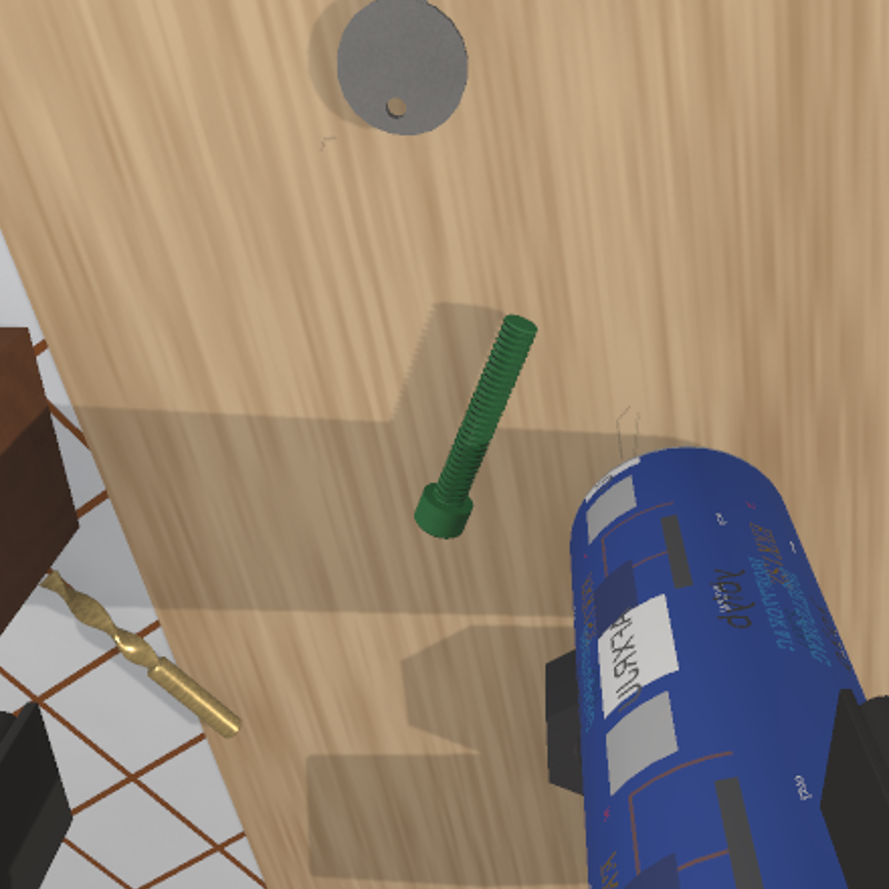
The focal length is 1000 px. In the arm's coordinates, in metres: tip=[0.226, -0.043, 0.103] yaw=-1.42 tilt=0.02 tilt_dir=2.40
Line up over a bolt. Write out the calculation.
Bolt: at (475, 433)
Spot straight below the gripper: (483, 380)
Error right in the image ≈ -0.002 m
Error up in the image ≈ -0.013 m
Image right, in the arm's axes = (cos(yaw), sin(yaw)) = (cos(-1.42), sin(-1.42)) = (0.150, -0.989)
Image up, in the arm's axes = (-sin(yaw), cos(yaw)) = (0.989, 0.150)
Move = error right × image right + error up × image up = -0.002 × (0.150, -0.989) + (-0.013) × (0.989, 0.150) = (-0.013, 0.000) m
New position = tip + move = (0.226, -0.043) + (-0.013, 0.000) = (0.213, -0.043) m
Distance to move = √((-0.013)² + 0.000²) = 0.013 m
Lined up before moving (within 0.02 m)? 0.013 < 0.02, so yes
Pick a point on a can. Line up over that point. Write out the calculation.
Can: at (708, 742)
Spot straight below the gripper: (483, 380)
Error right in the image ≈ 0.037 m
Error up in the image ≈ -0.020 m
Image right, in the arm's axes = (cos(yaw), sin(yaw)) = (cos(-1.42), sin(-1.42)) = (0.150, -0.989)
Image up, in the arm's axes = (-sin(yaw), cos(yaw)) = (0.989, 0.150)
Move = error right × image right + error up × image up = 0.037 × (0.150, -0.989) + (-0.020) × (0.989, 0.150) = (-0.014, -0.040) m
New position = tip + move = (0.226, -0.043) + (-0.014, -0.040) = (0.212, -0.083) m
Distance to move = √((-0.014)² + (-0.040)²) = 0.042 m
Lined up before moving (within 0.02 m)? 0.042 ≥ 0.02, so no
